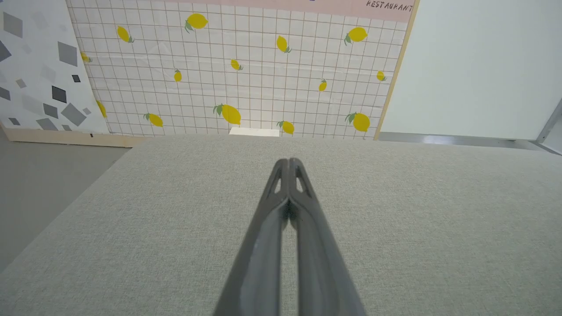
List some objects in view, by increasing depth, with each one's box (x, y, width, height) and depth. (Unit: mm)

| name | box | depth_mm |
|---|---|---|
| lemon print backdrop | [67, 0, 347, 140] | 859 |
| white rectangular block | [229, 127, 51, 10] | 978 |
| white board | [382, 0, 180, 140] | 1019 |

